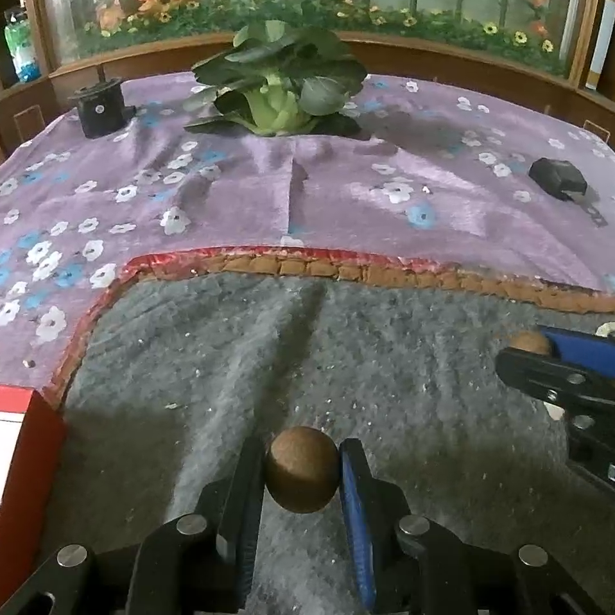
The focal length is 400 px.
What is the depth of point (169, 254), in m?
0.223
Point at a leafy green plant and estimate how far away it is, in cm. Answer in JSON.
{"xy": [280, 81], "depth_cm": 28.7}
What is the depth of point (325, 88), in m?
0.272
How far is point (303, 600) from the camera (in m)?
0.123
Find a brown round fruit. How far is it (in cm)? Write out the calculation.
Location: (302, 461)
Edges: (302, 426), (302, 513)
Size in pixels = 513 - 426 = 87 px
Physical size: about 2.6 cm
Distance = focal length * physical size / size in pixels = 400 * 2.6 / 87 = 12.0 cm
